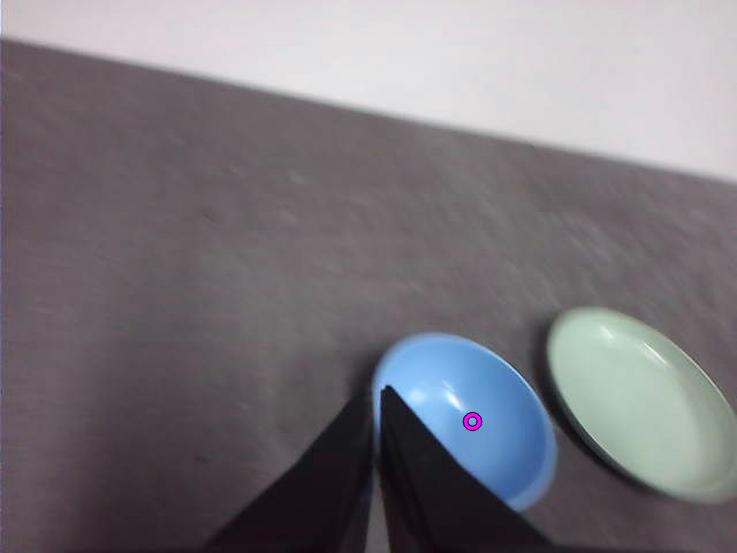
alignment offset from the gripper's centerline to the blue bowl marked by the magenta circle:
right: 7.5cm, then down: 18.1cm
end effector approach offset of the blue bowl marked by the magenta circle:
24.4cm
